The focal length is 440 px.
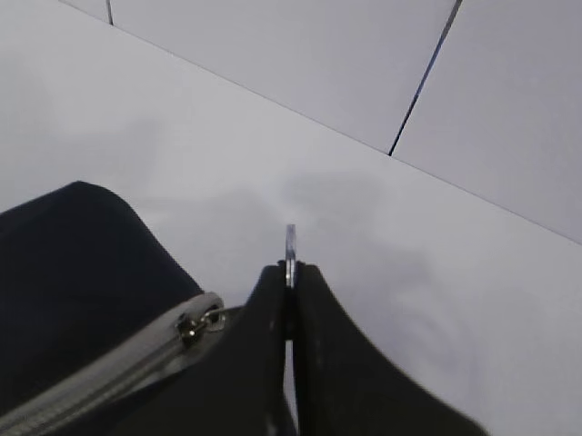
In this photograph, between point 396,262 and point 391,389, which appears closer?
point 391,389

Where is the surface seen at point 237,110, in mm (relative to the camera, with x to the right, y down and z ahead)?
(-64, -105, 516)

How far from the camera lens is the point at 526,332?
0.39 meters

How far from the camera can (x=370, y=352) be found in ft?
0.26

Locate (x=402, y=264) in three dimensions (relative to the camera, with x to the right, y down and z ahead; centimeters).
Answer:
(10.1, 5.8, 41.1)

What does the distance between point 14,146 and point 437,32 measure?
0.41 metres

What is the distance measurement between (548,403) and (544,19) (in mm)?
295

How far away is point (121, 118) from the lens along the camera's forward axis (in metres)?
0.49

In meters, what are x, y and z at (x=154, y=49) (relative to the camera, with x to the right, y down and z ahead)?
(-0.178, -0.195, 0.574)

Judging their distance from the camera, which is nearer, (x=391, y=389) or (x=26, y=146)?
(x=391, y=389)

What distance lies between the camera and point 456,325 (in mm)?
379

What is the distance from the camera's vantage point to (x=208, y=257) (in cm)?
38.7

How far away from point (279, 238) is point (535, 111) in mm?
251

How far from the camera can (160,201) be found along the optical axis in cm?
42.1

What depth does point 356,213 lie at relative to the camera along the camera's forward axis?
0.44 metres

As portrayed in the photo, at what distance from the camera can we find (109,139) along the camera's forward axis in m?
0.46

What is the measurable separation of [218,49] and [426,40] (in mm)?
247

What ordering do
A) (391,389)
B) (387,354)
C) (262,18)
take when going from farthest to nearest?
(262,18)
(387,354)
(391,389)

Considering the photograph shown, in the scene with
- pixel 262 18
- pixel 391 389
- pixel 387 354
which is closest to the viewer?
pixel 391 389

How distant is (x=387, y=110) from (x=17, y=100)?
39.4cm

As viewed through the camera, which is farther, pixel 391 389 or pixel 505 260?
pixel 505 260

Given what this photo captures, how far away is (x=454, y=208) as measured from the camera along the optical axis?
1.533 feet

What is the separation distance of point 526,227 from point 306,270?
1.392ft
